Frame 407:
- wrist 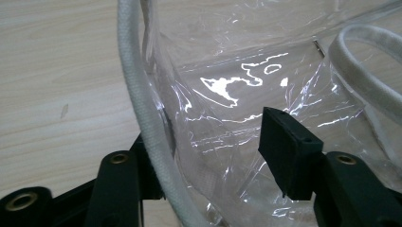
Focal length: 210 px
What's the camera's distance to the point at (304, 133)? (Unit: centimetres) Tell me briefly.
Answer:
The camera is 7.9 cm from the point at (304, 133).
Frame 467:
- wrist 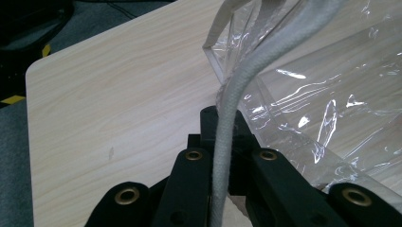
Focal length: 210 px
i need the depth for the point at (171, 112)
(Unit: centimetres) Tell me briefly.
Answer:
Roughly 28.3 cm.
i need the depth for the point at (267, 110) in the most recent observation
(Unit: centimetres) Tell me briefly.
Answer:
Around 26.1 cm.
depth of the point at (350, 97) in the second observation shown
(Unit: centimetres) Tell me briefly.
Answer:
Somewhere near 25.7 cm.
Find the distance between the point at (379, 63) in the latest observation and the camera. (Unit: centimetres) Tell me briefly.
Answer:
The point at (379, 63) in the latest observation sits about 27.0 cm away.
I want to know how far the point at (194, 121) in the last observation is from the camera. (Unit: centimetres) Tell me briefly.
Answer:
That's 27.3 cm.
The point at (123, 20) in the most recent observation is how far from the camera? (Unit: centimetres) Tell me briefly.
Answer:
The depth is 128.4 cm.
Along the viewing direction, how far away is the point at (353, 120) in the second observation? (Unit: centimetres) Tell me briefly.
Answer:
About 24.7 cm from the camera.
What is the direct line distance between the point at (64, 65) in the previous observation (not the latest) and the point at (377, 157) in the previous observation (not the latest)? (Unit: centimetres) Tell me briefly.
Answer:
About 37.9 cm, straight-line.
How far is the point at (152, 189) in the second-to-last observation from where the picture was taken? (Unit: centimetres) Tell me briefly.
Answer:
The depth is 7.6 cm.
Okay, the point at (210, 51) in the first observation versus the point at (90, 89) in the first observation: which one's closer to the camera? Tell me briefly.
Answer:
The point at (90, 89) in the first observation sits closer.
